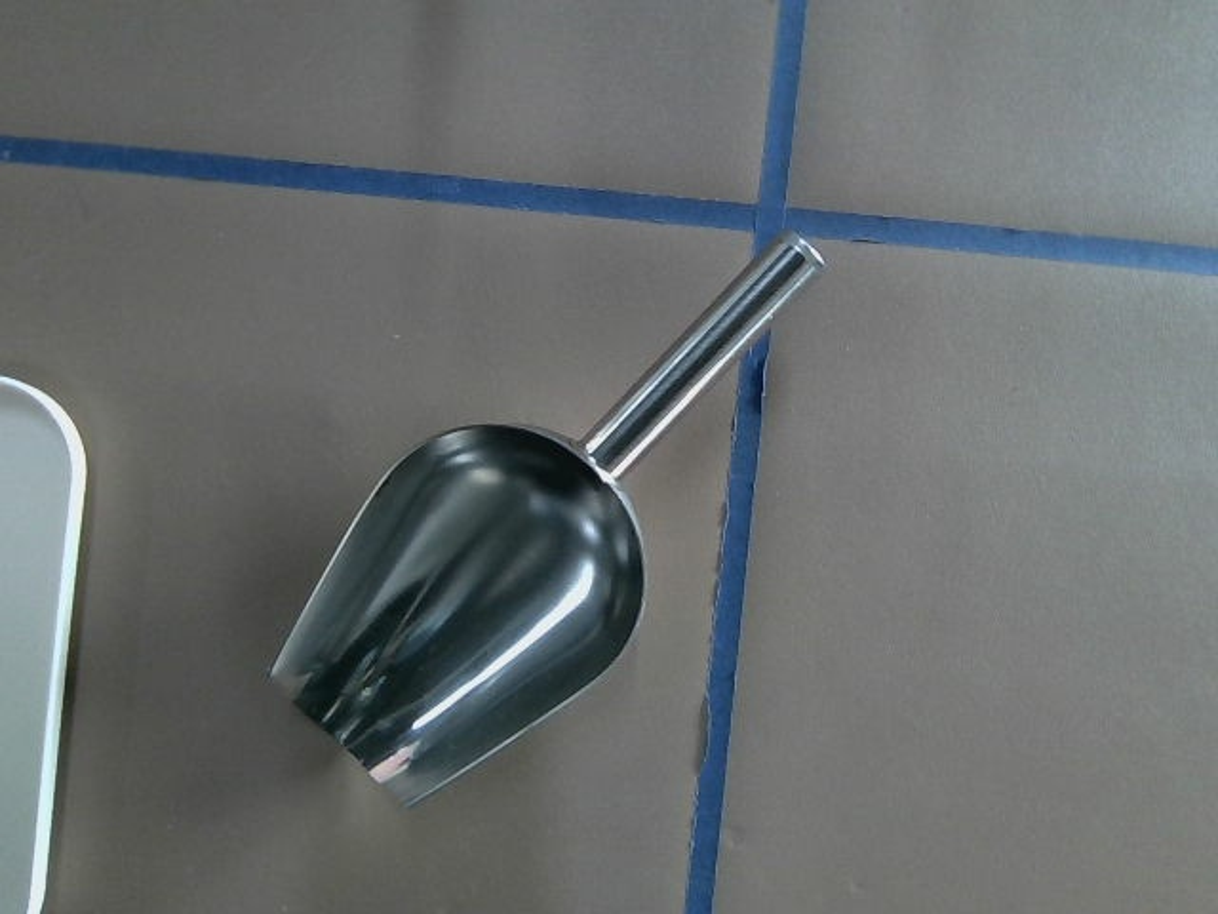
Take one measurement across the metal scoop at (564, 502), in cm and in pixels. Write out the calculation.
Physical size ~ 23.4 cm
Opposite edges: (334, 733), (815, 251)
Size in pixels = sqrt((815 - 334)**2 + (733 - 251)**2) = 681 px
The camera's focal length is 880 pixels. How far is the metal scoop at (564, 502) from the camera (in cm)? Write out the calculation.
Distance = focal length * physical size / size in pixels = 880 * 23.4 / 681 = 30.2 cm
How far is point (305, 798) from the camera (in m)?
0.329
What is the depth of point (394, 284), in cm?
32.7
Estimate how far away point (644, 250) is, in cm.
32.5
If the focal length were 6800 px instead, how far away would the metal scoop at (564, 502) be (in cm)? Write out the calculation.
Distance = focal length * physical size / size in pixels = 6800 * 23.4 / 681 = 233.7 cm
